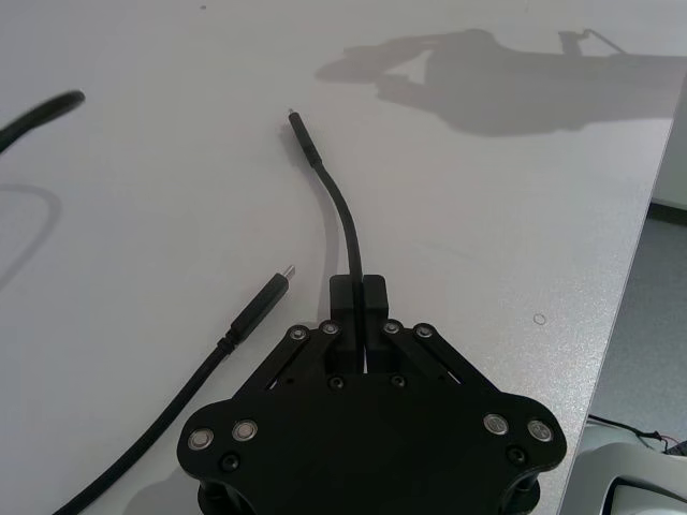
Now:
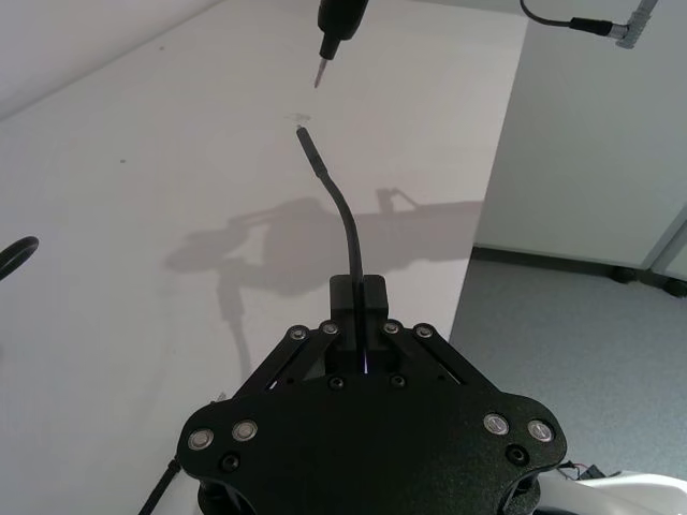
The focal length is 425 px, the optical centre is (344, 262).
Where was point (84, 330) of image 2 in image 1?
[149, 193]
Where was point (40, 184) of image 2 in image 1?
[110, 28]
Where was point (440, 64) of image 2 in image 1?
out of view
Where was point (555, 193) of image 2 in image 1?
out of view
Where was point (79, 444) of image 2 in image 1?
[136, 324]
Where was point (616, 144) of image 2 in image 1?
out of view
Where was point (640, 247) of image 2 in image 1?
out of view
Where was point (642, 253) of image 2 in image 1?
out of view
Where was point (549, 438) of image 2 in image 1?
on the gripper
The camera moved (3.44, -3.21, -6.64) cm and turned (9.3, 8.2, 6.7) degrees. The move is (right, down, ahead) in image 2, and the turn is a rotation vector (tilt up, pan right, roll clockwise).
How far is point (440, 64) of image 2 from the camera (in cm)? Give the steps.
Match in image 1: out of view, so can't triangulate
Depth by eye ≈ 55.3 cm
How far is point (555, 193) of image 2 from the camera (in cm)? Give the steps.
Match in image 1: out of view, so can't triangulate
Depth by eye ≈ 116.1 cm
